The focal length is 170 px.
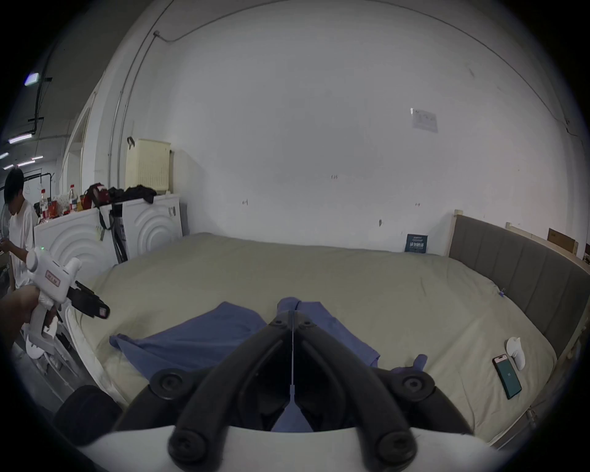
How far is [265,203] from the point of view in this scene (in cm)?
122.3

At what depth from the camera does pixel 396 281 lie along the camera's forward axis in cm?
67.0

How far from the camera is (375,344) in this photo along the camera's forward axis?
363mm

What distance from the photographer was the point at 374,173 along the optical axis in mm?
1027

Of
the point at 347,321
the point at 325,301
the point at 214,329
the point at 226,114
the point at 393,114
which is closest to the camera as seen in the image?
the point at 214,329

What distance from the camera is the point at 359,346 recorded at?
0.36m

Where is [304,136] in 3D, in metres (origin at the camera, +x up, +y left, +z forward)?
(0.672, -0.064, 1.056)

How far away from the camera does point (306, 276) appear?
728 millimetres

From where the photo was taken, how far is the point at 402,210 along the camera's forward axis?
104.3 cm

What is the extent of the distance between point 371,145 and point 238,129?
0.97m

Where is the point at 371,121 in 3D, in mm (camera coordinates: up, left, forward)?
(773, -513, 938)

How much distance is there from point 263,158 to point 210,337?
3.698ft

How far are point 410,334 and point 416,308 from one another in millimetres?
143

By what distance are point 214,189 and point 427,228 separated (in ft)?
5.42

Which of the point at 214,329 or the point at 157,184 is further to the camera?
the point at 157,184

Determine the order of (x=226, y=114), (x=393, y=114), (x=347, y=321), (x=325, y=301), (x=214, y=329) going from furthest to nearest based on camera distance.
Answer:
(x=226, y=114) > (x=393, y=114) > (x=325, y=301) > (x=347, y=321) > (x=214, y=329)

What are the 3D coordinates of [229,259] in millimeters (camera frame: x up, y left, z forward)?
(-117, 340, 858)

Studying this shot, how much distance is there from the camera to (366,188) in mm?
1063

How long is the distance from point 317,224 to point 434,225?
0.88 m

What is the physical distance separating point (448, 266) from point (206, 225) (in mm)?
1801

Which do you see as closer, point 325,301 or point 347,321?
point 347,321

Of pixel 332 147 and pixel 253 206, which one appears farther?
pixel 253 206

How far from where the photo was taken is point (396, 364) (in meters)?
0.29
